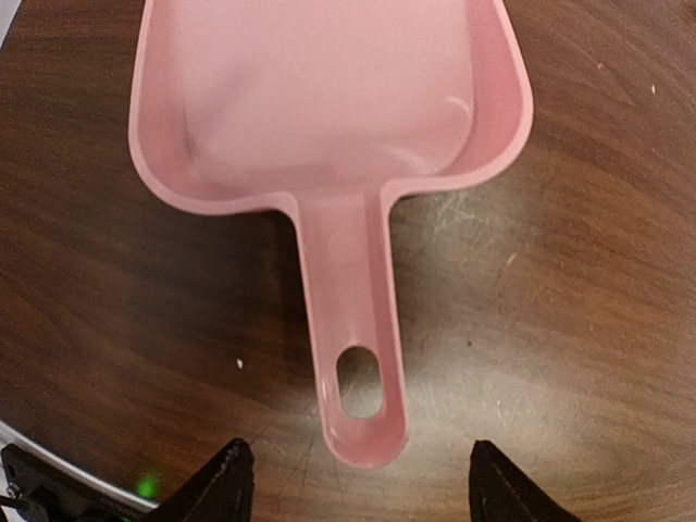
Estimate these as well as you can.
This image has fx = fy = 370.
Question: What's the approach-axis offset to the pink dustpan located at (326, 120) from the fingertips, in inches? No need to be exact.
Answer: 3 inches

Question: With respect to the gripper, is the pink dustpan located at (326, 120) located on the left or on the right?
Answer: Left

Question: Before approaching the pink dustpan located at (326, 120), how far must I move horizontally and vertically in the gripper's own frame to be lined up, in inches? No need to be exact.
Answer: 1 inch left; 3 inches up

